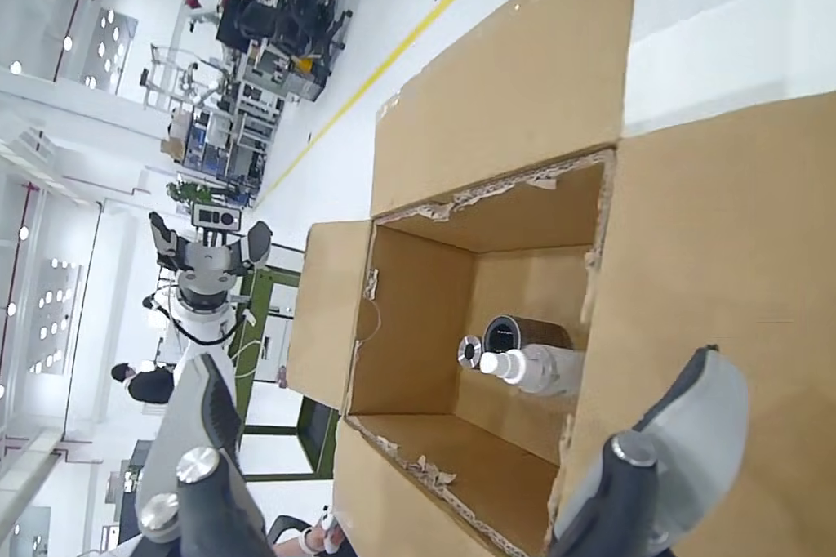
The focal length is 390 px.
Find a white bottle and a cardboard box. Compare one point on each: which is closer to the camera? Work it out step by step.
White bottle: pixel (542, 369), depth ~ 29.3 cm
Cardboard box: pixel (796, 234), depth ~ 12.5 cm
Comparison: 12.5 < 29.3
Closer: cardboard box
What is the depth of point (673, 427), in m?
0.076
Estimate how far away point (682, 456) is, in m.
0.075
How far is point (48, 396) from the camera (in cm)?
544.5
